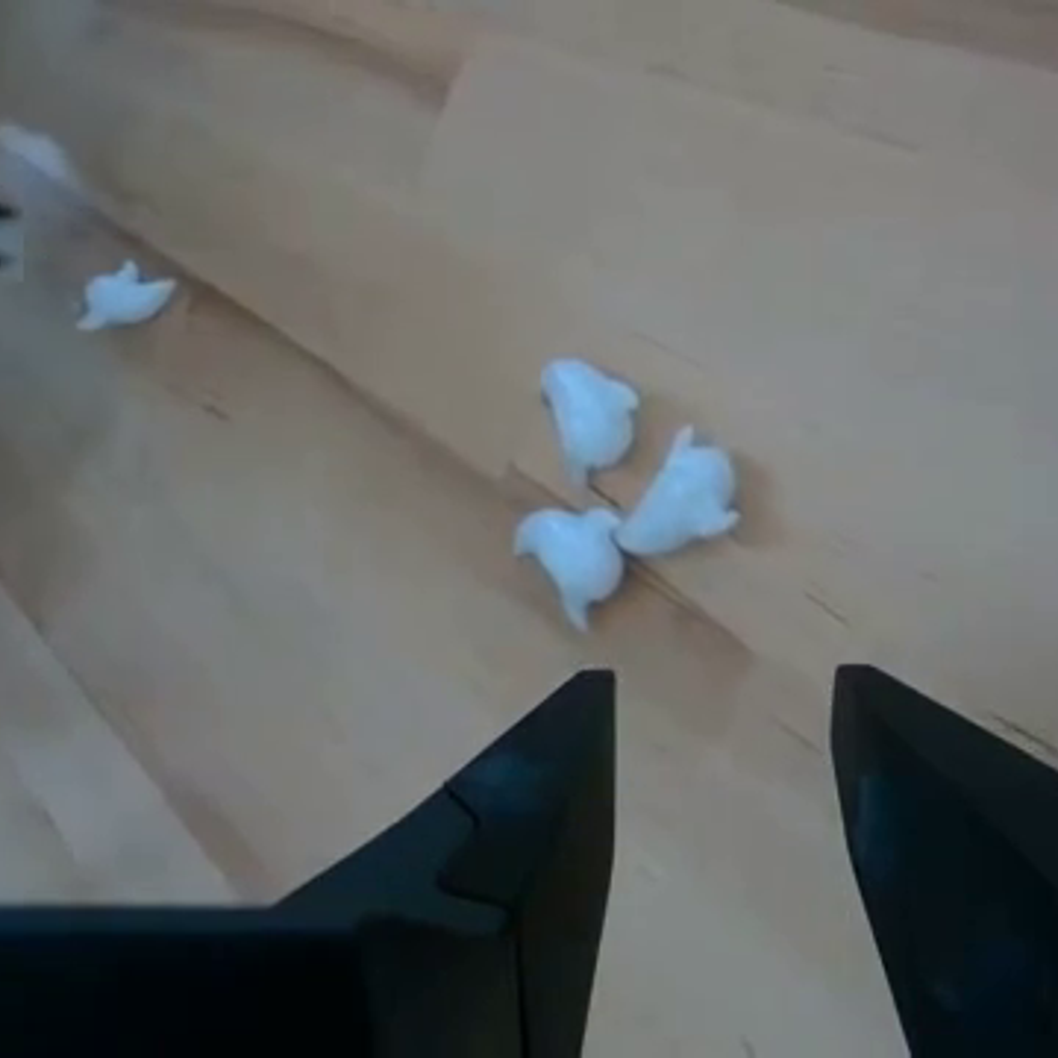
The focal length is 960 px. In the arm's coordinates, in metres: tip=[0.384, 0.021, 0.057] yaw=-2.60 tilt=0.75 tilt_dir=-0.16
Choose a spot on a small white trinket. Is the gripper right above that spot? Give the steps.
Small white trinket: pixel (592, 401)
Going straight down, the gripper lands at: (922, 678)
Gap right in the image ~ -0.062 m
Gap up in the image ~ 0.054 m
Image right, in the arm's axes = (cos(yaw), sin(yaw)) = (cos(-2.60), sin(-2.60)) = (-0.857, -0.516)
Image up, in the arm's axes = (-sin(yaw), cos(yaw)) = (0.516, -0.857)
Move = gap right * image right + gap up * image up = -0.062 * (-0.857, -0.516) + 0.054 * (0.516, -0.857) = (0.081, -0.014) m
Goal = tip + move = (0.384, 0.021) + (0.081, -0.014) = (0.465, 0.007) m
Length of the move = sqrt(0.081**2 + (-0.014)**2) = 0.082 m
Lined up (within 0.02 m)? 0.082 >= 0.02, so no
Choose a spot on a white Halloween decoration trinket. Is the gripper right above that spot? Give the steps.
White Halloween decoration trinket: pixel (565, 539)
Going straight down, the gripper lands at: (922, 678)
Gap right in the image ~ -0.068 m
Gap up in the image ~ 0.026 m
Image right, in the arm's axes = (cos(yaw), sin(yaw)) = (cos(-2.60), sin(-2.60)) = (-0.857, -0.516)
Image up, in the arm's axes = (-sin(yaw), cos(yaw)) = (0.516, -0.857)
Move = gap right * image right + gap up * image up = -0.068 * (-0.857, -0.516) + 0.026 * (0.516, -0.857) = (0.072, 0.013) m
Goal = tip + move = (0.384, 0.021) + (0.072, 0.013) = (0.456, 0.034) m
Length of the move = sqrt(0.072**2 + 0.013**2) = 0.073 m
Lined up (within 0.02 m)? 0.073 >= 0.02, so no
